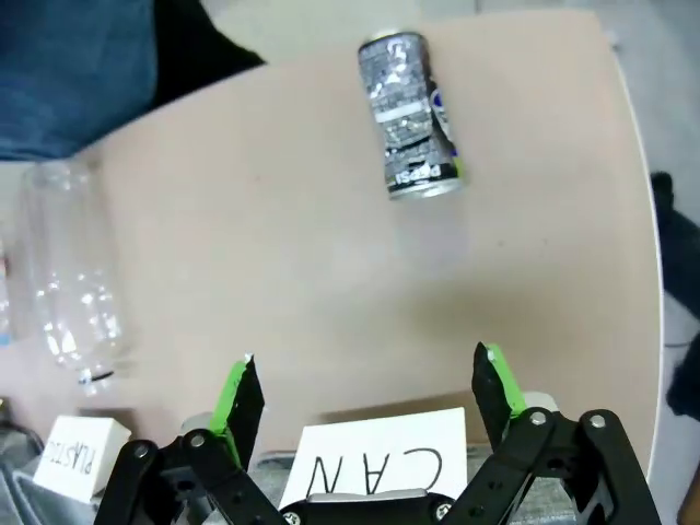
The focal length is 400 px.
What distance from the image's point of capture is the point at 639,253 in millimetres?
245

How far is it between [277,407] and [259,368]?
3.8 centimetres

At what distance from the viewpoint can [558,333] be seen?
10.50 inches

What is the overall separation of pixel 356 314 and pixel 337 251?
1.98 inches

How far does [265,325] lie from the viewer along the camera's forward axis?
1.059 ft

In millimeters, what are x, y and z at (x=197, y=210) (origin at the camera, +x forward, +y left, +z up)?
(329, 133, 52)

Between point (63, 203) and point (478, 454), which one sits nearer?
point (478, 454)

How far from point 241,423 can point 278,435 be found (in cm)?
23.6

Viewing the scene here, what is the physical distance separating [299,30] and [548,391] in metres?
1.251

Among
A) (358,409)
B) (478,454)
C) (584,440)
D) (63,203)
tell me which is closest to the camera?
(584,440)

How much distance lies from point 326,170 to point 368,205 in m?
0.042

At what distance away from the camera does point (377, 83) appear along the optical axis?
0.242 m

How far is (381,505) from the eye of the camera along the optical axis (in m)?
0.079

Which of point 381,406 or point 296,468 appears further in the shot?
point 381,406

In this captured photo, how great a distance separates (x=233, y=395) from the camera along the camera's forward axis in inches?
4.72

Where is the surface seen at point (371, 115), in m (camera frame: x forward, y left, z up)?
(0.285, -0.016, 0.116)

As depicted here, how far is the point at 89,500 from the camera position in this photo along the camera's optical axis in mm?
277

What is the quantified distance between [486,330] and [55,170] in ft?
1.597

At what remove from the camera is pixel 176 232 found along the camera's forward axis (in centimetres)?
33.6

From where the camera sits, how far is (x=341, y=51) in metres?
0.286

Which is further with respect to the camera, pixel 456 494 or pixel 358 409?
pixel 358 409

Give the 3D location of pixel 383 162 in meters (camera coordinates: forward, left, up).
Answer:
(0.287, -0.024, 0.079)

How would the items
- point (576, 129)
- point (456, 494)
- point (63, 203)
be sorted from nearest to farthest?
1. point (456, 494)
2. point (576, 129)
3. point (63, 203)
